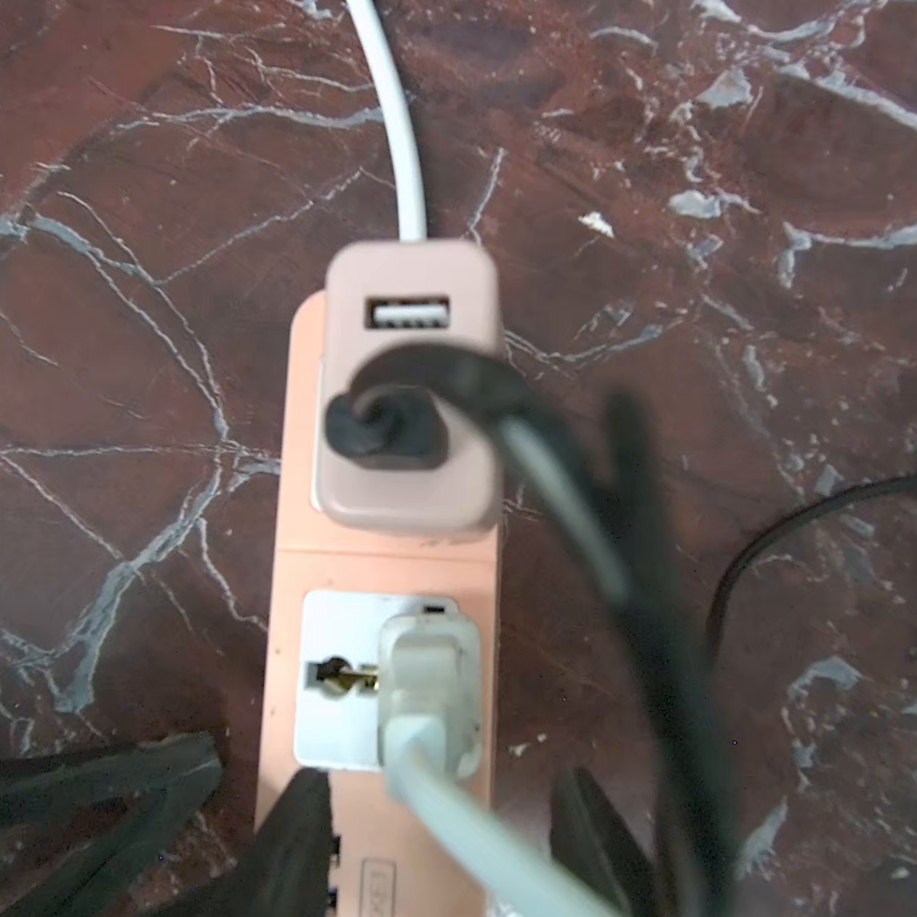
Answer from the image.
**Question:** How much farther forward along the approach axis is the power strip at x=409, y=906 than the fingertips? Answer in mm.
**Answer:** 6 millimeters

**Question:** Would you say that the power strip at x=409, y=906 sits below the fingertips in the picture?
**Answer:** yes

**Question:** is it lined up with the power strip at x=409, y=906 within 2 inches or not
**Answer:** yes

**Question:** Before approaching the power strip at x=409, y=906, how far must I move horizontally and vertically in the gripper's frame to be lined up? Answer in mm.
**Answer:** left by 7 millimeters, then down by 39 millimeters

